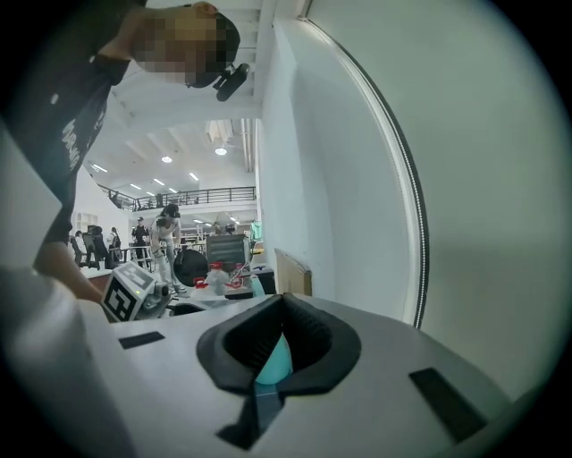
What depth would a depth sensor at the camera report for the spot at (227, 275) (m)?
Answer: about 1.41 meters
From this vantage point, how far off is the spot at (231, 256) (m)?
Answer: about 1.57 meters
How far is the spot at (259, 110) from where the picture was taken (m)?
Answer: about 1.41 meters
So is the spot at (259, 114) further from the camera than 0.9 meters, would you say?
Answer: yes
